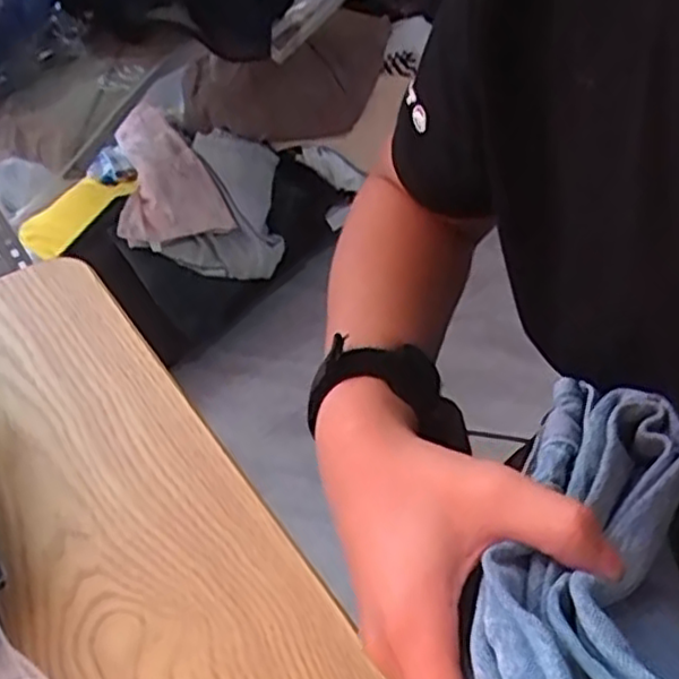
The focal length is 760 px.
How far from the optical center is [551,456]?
1.008 ft

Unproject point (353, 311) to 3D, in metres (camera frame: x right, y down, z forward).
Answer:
(0.008, -0.015, 0.406)

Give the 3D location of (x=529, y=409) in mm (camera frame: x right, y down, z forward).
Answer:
(288, 106, 1157)

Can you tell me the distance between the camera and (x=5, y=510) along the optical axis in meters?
0.440

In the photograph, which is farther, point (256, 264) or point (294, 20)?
point (256, 264)

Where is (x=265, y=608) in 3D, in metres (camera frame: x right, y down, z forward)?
(-0.038, 0.139, 0.392)

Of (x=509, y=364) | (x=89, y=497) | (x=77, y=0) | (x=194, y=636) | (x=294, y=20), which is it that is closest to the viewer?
(x=194, y=636)

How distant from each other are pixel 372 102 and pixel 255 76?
8.45 inches

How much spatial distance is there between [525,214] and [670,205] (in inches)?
3.23

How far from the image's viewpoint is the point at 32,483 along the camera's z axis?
45.0 centimetres

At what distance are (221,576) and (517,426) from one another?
0.822 metres

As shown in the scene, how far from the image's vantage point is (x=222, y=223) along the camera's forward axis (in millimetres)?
1313

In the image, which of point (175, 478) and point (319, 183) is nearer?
point (175, 478)

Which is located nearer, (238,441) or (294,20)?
(294,20)

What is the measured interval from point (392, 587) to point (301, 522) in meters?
0.958

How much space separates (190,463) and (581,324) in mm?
240

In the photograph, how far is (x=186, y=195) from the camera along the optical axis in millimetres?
1301

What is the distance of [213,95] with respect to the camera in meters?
1.396

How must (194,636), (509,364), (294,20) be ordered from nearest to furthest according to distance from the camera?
(194,636)
(294,20)
(509,364)

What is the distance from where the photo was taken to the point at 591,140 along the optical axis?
0.280 metres

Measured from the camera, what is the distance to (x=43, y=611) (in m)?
0.403

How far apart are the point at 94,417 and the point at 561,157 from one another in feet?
1.062

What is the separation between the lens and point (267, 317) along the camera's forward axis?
142.0cm
